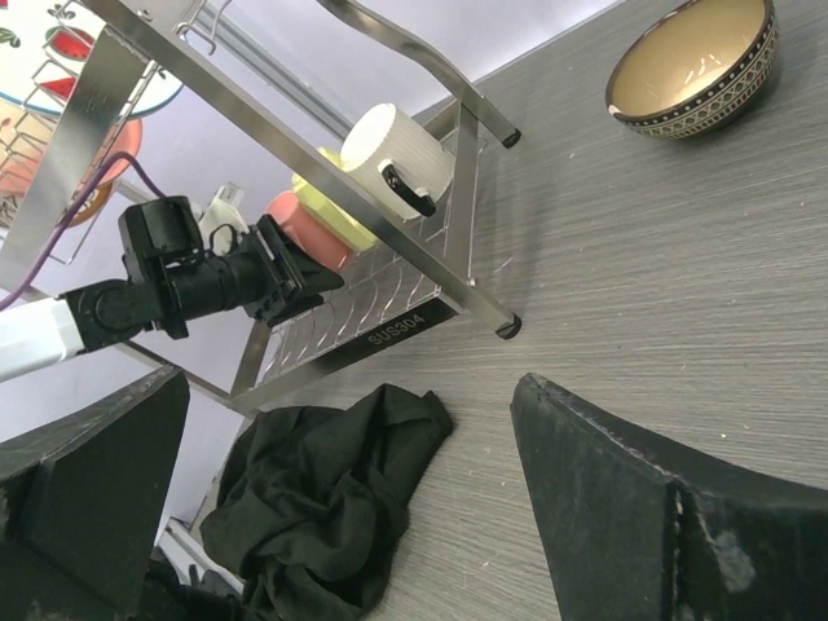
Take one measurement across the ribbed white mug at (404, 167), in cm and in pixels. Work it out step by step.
Real size ≈ 11.9 cm
Endpoints: (356, 126), (439, 196)
Size in the image = √((439 − 356)² + (196 − 126)²) = 109 px
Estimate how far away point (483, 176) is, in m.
0.639
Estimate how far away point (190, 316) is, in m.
0.552
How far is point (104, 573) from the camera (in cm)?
10.2
